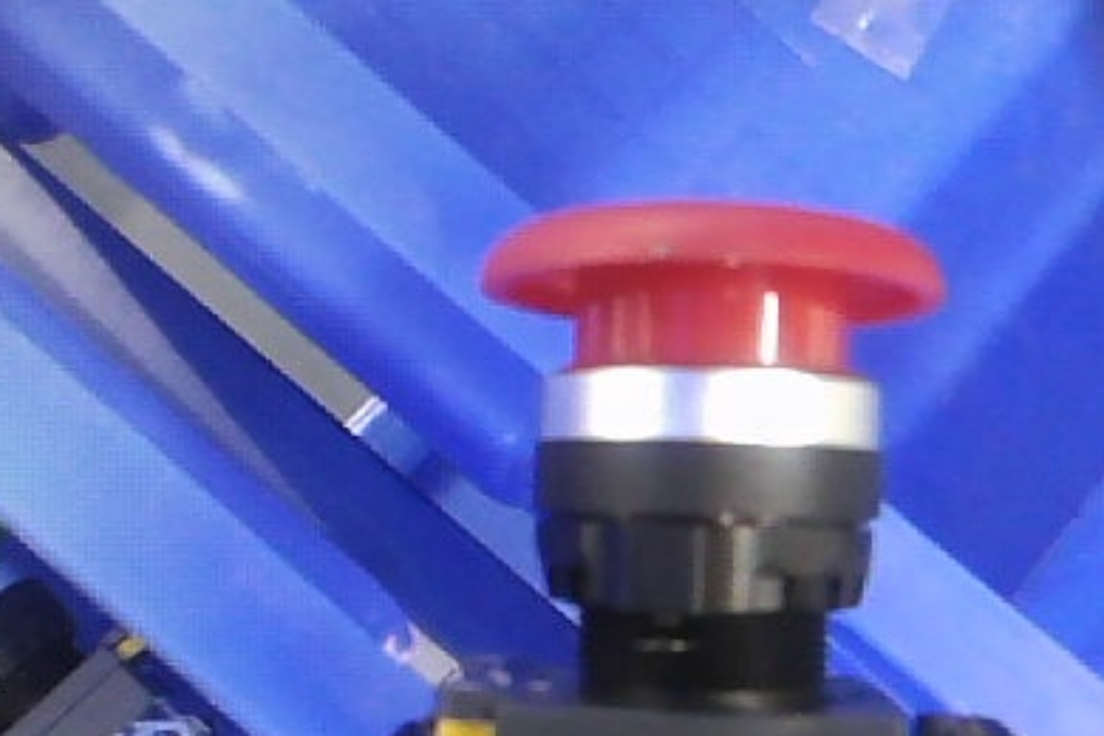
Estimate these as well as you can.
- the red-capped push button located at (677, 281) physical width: 12 mm
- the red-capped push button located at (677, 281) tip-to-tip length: 35 mm
